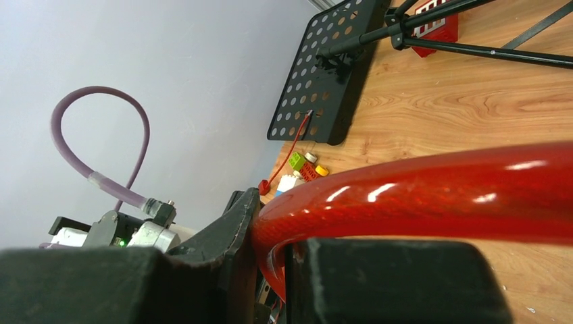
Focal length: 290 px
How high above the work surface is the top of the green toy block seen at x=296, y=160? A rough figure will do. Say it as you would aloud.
forty-eight millimetres

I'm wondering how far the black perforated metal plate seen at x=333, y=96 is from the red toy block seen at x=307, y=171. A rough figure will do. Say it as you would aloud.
one hundred seventy-one millimetres

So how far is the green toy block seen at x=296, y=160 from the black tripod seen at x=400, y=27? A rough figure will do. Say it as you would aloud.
three hundred twenty-four millimetres

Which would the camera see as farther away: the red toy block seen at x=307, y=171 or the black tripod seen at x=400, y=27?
the red toy block

